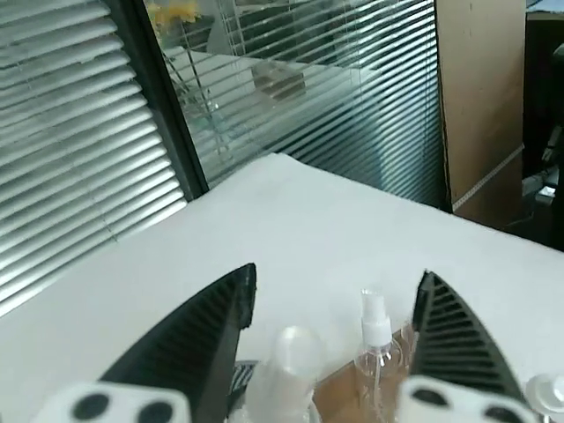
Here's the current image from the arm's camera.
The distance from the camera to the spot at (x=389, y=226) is 56 cm.
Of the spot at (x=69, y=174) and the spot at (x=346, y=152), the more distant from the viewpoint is the spot at (x=346, y=152).
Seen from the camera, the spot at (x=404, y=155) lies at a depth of 117 cm.
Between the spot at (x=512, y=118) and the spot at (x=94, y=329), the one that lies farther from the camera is the spot at (x=512, y=118).
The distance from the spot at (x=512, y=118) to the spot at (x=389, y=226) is 89 cm.
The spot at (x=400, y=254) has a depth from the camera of 52 cm.
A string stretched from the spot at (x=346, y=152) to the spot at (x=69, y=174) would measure 65 cm.
